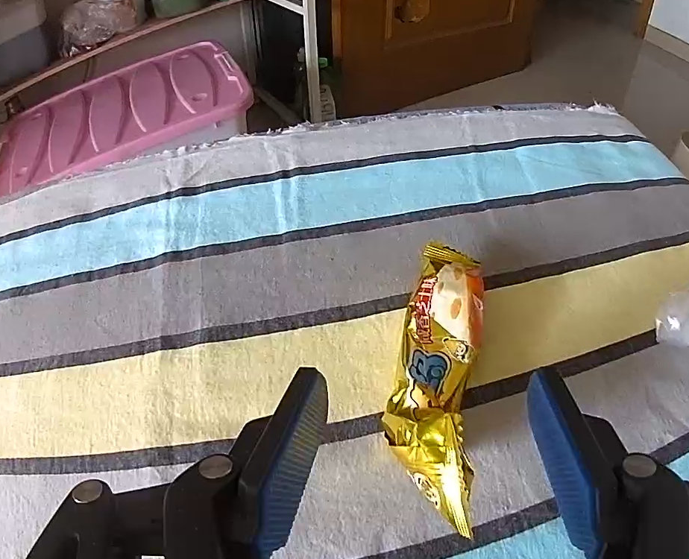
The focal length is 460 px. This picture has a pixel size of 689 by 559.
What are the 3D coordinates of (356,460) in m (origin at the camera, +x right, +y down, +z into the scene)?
(0.003, 0.064, 0.154)

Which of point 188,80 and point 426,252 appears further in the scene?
point 188,80

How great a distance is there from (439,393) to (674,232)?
0.178 meters

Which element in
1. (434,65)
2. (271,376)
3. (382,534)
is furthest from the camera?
(434,65)

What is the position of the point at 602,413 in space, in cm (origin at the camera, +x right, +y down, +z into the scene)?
(9.9, 5.5, 15.4)

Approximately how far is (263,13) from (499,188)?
3.508ft

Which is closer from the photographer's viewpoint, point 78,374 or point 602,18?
point 78,374

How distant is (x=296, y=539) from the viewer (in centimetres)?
13.7

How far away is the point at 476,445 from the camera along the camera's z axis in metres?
0.153

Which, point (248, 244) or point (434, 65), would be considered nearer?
point (248, 244)

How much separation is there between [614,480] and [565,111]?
30.2 cm

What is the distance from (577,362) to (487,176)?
0.126m

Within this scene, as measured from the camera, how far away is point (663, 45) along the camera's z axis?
174.8cm

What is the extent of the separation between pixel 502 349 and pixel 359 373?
5.9 cm

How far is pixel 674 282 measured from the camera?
190 mm

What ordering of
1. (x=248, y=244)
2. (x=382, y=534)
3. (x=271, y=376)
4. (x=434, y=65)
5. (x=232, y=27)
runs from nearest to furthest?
1. (x=382, y=534)
2. (x=271, y=376)
3. (x=248, y=244)
4. (x=232, y=27)
5. (x=434, y=65)

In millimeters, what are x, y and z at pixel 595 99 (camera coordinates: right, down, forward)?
(845, -626, 1317)

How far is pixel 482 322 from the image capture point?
6.80 inches

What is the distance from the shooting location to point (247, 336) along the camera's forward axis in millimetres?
191

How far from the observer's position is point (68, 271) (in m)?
0.222

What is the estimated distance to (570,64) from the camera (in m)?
1.514

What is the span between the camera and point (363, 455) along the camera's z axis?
15.6 centimetres

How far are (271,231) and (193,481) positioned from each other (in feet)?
0.549
